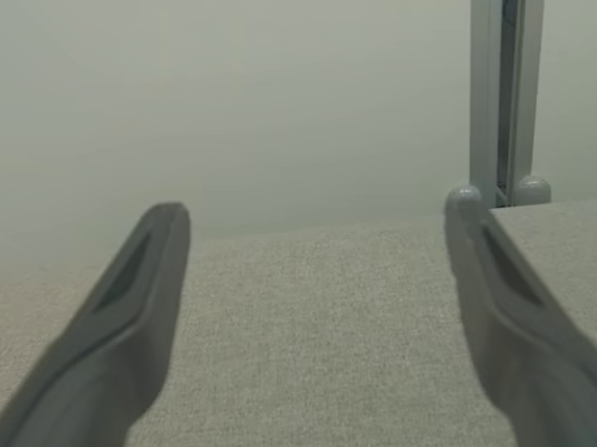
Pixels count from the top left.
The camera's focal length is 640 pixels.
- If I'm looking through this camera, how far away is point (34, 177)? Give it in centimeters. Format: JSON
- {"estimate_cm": 71.9}
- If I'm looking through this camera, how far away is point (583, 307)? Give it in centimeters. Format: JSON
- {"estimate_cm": 30.4}
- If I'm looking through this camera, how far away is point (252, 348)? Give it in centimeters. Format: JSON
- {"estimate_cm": 31.4}
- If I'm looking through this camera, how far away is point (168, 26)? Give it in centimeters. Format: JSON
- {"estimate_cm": 62.9}
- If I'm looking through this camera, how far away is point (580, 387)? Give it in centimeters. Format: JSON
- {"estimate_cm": 7.1}
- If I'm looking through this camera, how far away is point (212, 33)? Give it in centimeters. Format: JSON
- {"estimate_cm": 63.0}
